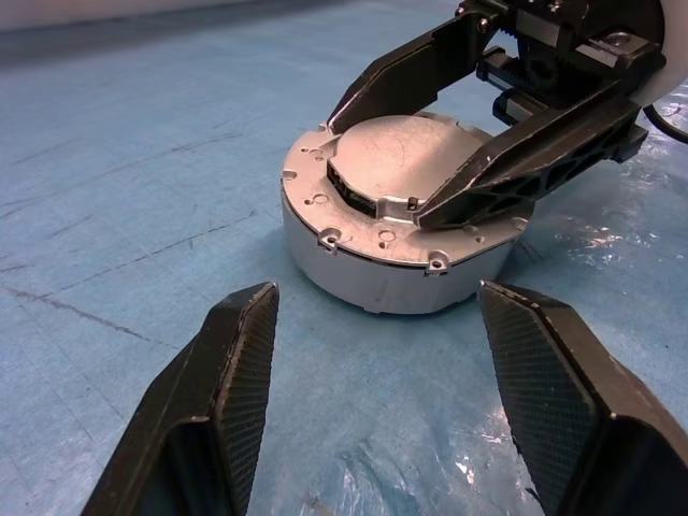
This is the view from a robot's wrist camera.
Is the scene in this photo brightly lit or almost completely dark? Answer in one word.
Bright
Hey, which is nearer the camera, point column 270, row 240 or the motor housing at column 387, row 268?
The motor housing at column 387, row 268.
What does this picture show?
A round, silvery metal part sits on a scuffed blue surface, with a black mechanical arm or gripper touching it from the upper right and two black ridged gripper fingers in the foreground.
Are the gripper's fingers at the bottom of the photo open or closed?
The gripper is open, with a wide gap between its two fingers.
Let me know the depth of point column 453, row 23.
16.6 centimetres.
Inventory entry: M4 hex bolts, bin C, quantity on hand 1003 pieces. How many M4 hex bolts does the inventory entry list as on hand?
The entry lists 1003 pieces on hand.
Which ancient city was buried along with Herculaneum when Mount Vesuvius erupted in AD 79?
Pompeii was buried along with Herculaneum.
